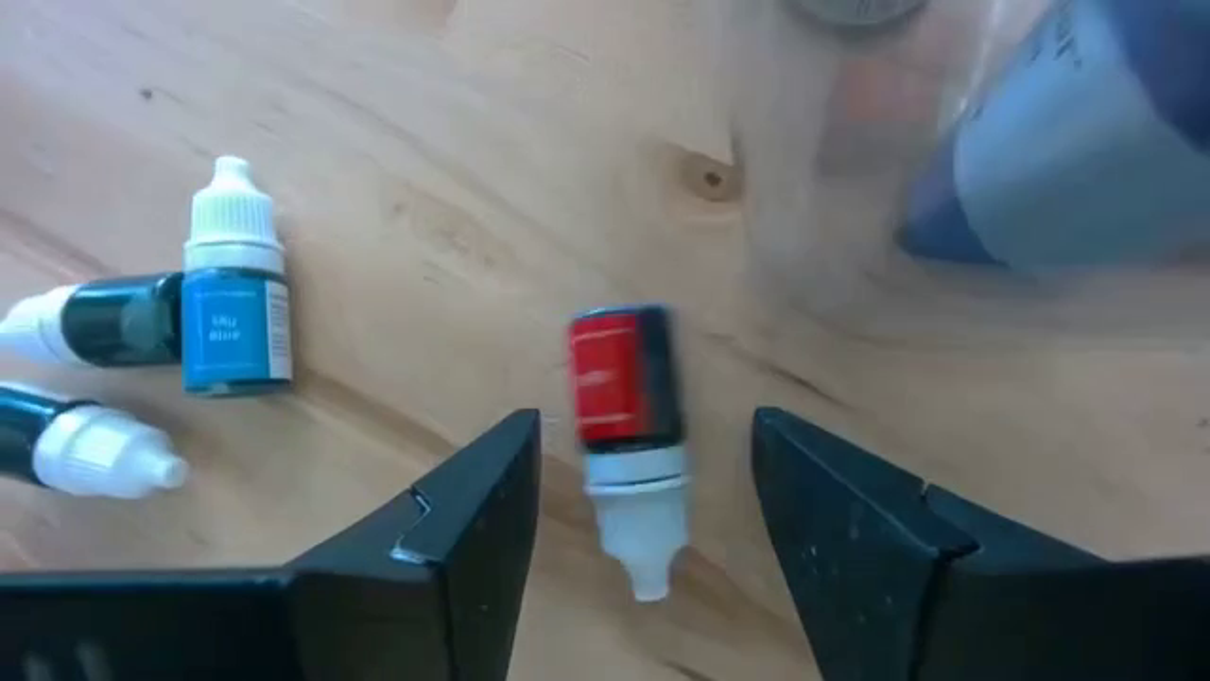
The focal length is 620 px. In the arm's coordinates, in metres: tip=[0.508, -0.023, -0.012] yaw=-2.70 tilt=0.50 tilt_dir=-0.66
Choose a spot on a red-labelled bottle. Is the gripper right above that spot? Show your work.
Red-labelled bottle: at (622, 386)
Spot straight below the gripper: (662, 444)
Offset right in the picture ≈ -0.004 m
Offset up in the picture ≈ 0.011 m
Picture right, in the arm's axes = (cos(yaw), sin(yaw)) = (cos(-2.70), sin(-2.70)) = (-0.904, -0.427)
Picture up, in the arm's axes = (-sin(yaw), cos(yaw)) = (0.427, -0.904)
Move = offset right × picture right + offset up × picture up = -0.004 × (-0.904, -0.427) + 0.011 × (0.427, -0.904) = (0.008, -0.008) m
Goal = tip + move = (0.508, -0.023) + (0.008, -0.008) = (0.516, -0.031) m
Length of the move = √(0.008² + (-0.008)²) = 0.011 m
Lined up (within 0.02 m)? 0.011 < 0.02, so yes
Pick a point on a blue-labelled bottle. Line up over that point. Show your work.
Blue-labelled bottle: at (237, 284)
Spot straight below the gripper: (662, 444)
Offset right in the picture ≈ -0.072 m
Offset up in the picture ≈ 0.028 m
Picture right, in the arm's axes = (cos(yaw), sin(yaw)) = (cos(-2.70), sin(-2.70)) = (-0.904, -0.427)
Picture up, in the arm's axes = (-sin(yaw), cos(yaw)) = (0.427, -0.904)
Move = offset right × picture right + offset up × picture up = -0.072 × (-0.904, -0.427) + 0.028 × (0.427, -0.904) = (0.077, 0.005) m
Goal = tip + move = (0.508, -0.023) + (0.077, 0.005) = (0.585, -0.018) m
Length of the move = √(0.077² + 0.005²) = 0.077 m
Lined up before the move (within 0.02 m)? 0.077 ≥ 0.02, so no
